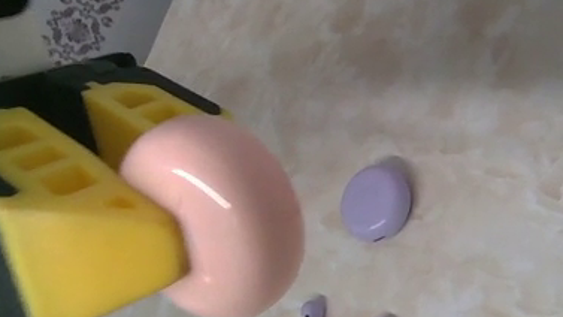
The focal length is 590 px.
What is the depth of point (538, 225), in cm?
30.8
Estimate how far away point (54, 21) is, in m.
0.72
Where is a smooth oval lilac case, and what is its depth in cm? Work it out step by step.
Pixel: (378, 196)
Edge pixels: (365, 168), (388, 237)
Span in the image = √((388 - 365)² + (237 - 168)²) = 73 px
Real span ≈ 4.7 cm
Depth = focal length · real span / span in the image = 590 · 4.7 / 73 = 38.0 cm
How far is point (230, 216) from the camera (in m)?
0.12
